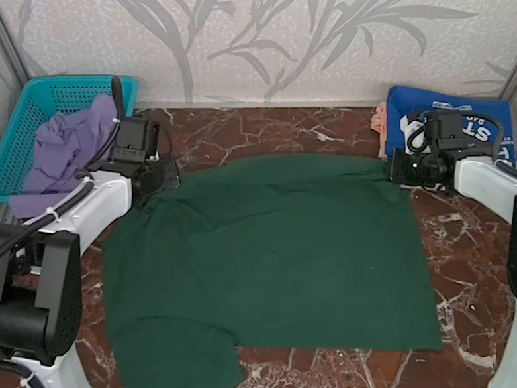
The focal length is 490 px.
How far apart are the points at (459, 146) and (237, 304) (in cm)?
48.9
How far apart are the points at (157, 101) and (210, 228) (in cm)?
42.4
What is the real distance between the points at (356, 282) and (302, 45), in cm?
55.2
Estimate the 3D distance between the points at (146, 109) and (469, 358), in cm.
88.9
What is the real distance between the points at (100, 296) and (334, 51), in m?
0.75
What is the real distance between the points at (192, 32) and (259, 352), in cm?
69.8
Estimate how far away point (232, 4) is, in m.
1.07
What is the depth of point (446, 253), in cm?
97.9
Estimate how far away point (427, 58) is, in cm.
119.4
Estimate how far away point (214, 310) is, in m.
0.91
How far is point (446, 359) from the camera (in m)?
0.85
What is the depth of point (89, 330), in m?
0.88
